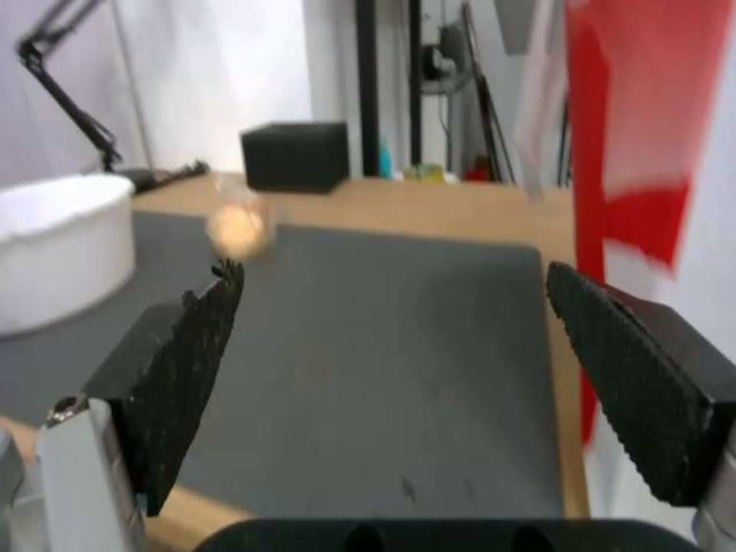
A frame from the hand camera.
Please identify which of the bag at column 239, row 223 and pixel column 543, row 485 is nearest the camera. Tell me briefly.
Pixel column 543, row 485.
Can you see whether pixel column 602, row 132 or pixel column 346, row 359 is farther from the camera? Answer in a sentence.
The more distant is pixel column 346, row 359.
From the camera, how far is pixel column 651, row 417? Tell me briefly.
Around 80 mm.
